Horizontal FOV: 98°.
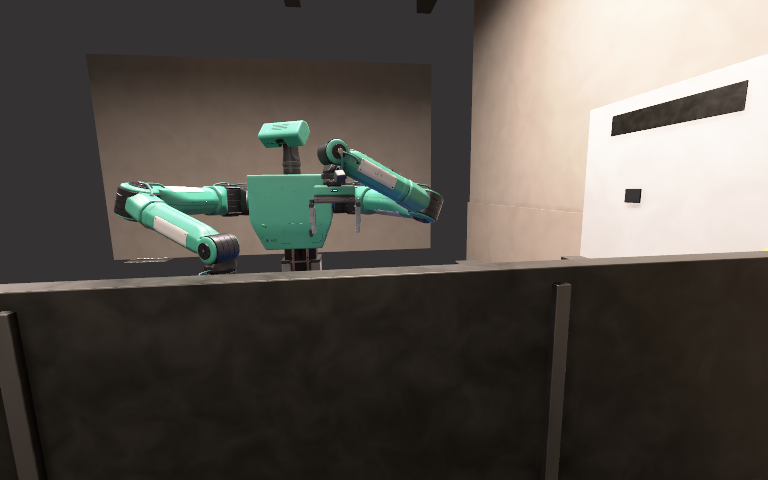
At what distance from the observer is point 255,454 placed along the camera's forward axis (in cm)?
40.7

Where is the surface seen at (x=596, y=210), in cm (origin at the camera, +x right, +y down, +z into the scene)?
(140.6, -19.5, 222.3)

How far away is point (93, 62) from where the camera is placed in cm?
609.9

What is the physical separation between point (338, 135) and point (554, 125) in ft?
15.645

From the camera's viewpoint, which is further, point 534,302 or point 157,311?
point 534,302

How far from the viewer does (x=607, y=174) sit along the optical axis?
6.960 ft

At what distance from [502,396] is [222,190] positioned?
1191mm

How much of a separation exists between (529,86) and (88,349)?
3647mm

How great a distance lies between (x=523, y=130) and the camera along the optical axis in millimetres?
3313

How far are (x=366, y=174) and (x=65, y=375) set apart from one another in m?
0.725

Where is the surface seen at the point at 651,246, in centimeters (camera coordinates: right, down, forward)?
(146.1, 3.6, 183.5)

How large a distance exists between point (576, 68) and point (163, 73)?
22.748 feet

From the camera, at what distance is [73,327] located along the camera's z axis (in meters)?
0.360

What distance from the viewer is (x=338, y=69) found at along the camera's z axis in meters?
6.630

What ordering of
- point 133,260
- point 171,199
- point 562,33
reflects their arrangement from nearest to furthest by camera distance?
point 171,199
point 133,260
point 562,33

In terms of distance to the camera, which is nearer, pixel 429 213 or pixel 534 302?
pixel 534 302

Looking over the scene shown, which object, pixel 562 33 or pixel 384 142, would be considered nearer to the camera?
pixel 562 33

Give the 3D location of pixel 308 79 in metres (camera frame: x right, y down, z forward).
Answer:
(-1.480, -3.147, 6.589)

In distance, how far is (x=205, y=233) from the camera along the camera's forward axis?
816 mm

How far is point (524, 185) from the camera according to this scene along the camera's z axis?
10.919 ft

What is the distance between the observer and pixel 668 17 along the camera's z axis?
1.831 metres

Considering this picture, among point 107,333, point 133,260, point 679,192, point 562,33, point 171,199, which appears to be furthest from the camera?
point 562,33

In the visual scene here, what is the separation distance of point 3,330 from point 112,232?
7.921m
